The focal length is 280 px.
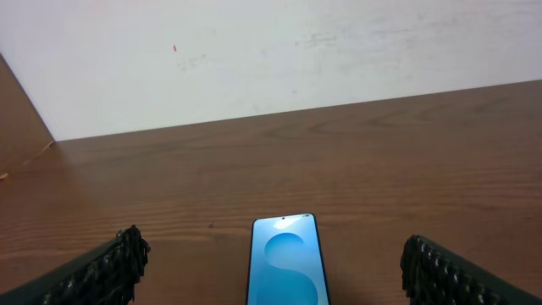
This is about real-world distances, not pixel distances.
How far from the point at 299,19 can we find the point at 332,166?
0.30 m

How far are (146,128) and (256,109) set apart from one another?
0.848 feet

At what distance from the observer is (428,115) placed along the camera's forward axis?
1.685 feet

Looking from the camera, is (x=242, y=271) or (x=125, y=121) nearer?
(x=242, y=271)

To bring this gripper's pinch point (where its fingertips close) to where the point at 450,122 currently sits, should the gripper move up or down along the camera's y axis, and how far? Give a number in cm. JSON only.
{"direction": "up", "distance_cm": 8.7}

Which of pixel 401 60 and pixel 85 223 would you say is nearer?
pixel 85 223

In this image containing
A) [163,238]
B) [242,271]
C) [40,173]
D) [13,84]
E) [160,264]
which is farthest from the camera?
[13,84]

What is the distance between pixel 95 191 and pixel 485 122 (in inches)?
26.24

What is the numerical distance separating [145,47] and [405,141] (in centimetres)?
51.7

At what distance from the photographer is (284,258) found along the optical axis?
10.98 inches

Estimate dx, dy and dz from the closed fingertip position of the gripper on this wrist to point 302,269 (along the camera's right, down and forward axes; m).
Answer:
(0.029, 0.080, 0.170)

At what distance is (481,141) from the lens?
421 mm

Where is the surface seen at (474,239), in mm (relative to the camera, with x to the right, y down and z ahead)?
(205, 88, 277)

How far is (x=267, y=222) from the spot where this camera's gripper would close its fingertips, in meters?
0.24

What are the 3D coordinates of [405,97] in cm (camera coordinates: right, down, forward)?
(28.9, -12.2, 60.0)

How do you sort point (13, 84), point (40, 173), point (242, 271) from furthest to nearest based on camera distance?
point (13, 84)
point (40, 173)
point (242, 271)

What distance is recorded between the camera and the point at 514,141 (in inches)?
16.15

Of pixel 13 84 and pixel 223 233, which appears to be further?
pixel 13 84

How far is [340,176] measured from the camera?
39.5 centimetres

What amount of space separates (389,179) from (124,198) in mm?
389

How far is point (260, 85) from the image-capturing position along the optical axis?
58.6 centimetres

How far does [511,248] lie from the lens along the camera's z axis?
0.26 metres

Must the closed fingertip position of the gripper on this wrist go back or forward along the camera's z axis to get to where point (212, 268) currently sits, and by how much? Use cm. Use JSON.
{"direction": "forward", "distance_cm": 19.5}

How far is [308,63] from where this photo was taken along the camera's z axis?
0.56 meters

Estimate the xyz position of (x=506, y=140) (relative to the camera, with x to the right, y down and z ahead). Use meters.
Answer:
(0.355, -0.019, 0.415)

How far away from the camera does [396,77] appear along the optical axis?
58.0cm

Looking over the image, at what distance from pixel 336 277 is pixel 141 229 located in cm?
25.0
